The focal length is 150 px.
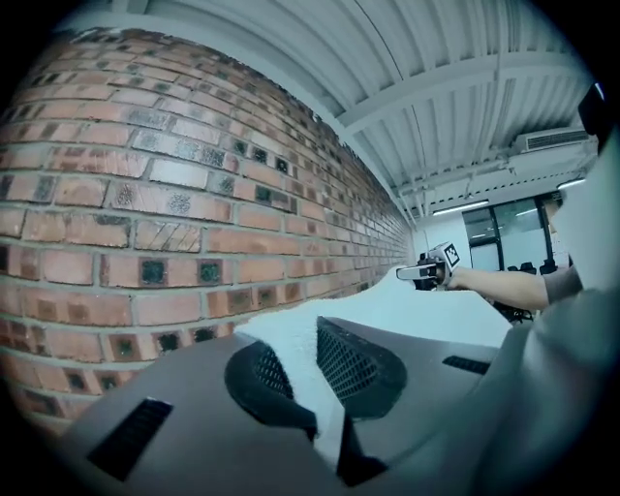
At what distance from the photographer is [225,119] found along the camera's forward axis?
0.28 meters

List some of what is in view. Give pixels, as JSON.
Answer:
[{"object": "cloth", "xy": [290, 344]}]

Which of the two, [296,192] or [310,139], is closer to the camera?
[296,192]

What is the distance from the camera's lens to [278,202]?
376 mm

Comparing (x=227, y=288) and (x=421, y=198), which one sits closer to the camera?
(x=227, y=288)

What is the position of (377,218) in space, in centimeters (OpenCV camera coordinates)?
(52.5, -21.2, 103.5)

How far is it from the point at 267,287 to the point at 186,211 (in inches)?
8.86

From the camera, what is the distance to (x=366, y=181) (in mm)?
1015

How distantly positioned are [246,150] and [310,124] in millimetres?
450

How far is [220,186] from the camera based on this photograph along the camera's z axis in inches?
10.58

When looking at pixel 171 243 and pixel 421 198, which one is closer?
pixel 171 243

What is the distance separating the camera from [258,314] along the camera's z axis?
0.29m

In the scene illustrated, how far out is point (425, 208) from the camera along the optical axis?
2.55m

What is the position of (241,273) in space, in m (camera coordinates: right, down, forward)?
(-0.133, 0.055, 0.279)

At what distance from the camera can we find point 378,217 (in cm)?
106.1

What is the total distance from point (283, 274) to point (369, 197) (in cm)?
91.2

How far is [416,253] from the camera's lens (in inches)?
125.36

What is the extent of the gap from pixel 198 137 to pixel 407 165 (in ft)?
7.76
